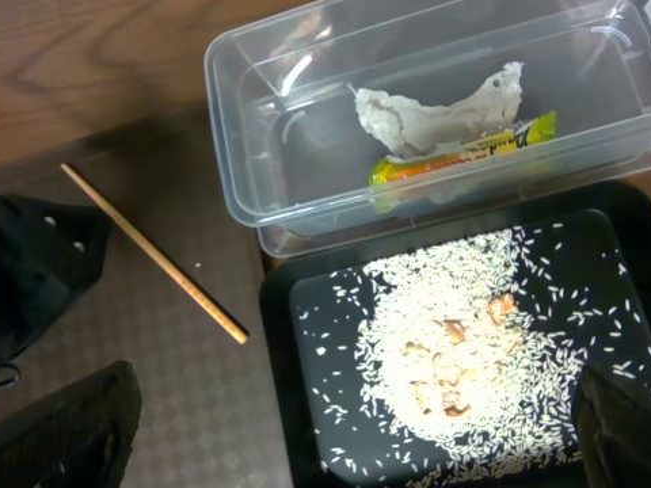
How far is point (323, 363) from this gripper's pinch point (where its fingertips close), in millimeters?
250

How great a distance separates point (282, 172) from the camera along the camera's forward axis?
368 millimetres

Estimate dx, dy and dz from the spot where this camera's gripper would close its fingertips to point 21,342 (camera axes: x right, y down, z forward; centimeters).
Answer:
(-15.6, 1.4, 13.1)

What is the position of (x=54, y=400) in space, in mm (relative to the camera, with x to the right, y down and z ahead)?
(-45, 26, 76)

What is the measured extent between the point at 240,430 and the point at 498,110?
30.9cm

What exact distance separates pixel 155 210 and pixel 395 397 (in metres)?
0.254

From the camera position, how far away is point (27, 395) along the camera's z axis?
385 millimetres

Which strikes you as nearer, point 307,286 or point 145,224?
point 307,286

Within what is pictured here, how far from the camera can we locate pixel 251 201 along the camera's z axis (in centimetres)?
27.5

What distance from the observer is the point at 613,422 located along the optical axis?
77 millimetres

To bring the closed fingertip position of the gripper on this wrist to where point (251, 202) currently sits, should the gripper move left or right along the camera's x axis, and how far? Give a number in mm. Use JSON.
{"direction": "left", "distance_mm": 50}

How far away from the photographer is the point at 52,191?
41.4 centimetres

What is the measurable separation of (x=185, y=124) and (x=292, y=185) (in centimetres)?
11.7

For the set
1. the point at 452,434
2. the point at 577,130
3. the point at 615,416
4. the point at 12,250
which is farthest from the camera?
the point at 577,130

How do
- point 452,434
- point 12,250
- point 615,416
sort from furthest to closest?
point 452,434 → point 12,250 → point 615,416

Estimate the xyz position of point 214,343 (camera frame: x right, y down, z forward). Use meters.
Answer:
(-0.088, 0.080, 0.358)

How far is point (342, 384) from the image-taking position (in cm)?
33.2

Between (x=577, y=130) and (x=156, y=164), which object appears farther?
(x=156, y=164)

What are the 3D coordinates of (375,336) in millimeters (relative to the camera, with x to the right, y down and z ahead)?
(38, 70, 332)

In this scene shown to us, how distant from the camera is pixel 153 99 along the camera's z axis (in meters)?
0.411

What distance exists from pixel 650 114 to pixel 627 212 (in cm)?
8.7

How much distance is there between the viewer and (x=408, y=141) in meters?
0.323

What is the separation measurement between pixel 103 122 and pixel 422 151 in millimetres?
298

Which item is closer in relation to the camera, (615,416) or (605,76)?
(615,416)

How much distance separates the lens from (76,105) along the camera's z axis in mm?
428

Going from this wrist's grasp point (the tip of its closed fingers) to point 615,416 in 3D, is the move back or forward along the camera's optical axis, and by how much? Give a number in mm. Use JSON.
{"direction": "back", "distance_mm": 17}

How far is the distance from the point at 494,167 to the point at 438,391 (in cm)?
16.6
